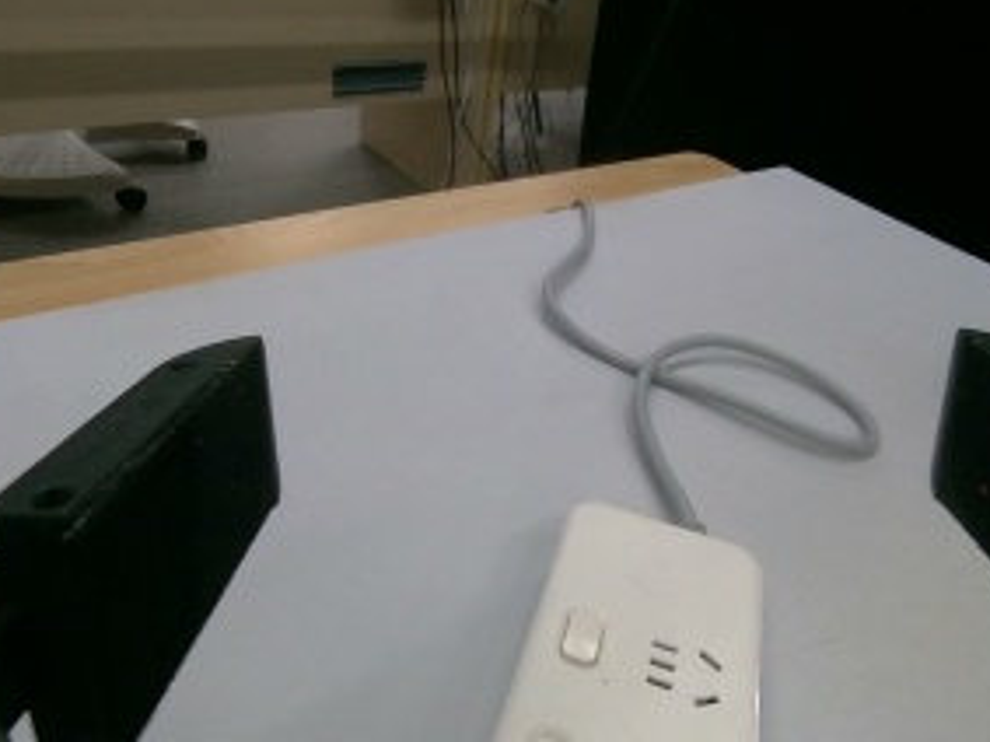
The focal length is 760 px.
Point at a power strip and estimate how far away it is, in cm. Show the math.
Location: (641, 663)
Edge pixels: (533, 623), (760, 623)
Apparent size = 760 - 533 = 227 px
True size: about 7.5 cm
Depth = focal length * true size / apparent size = 760 * 7.5 / 227 = 25.1 cm
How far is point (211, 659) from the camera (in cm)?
24.0
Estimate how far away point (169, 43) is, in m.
1.291
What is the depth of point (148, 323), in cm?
38.2
